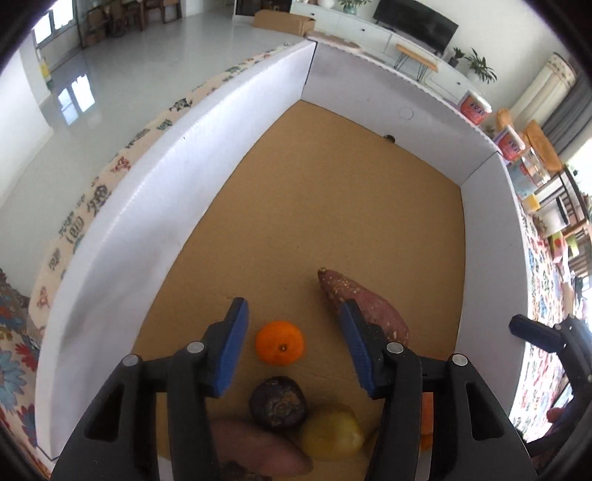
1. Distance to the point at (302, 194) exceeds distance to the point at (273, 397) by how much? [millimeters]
94
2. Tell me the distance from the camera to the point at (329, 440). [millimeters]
105
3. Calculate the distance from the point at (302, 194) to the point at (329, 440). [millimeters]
208
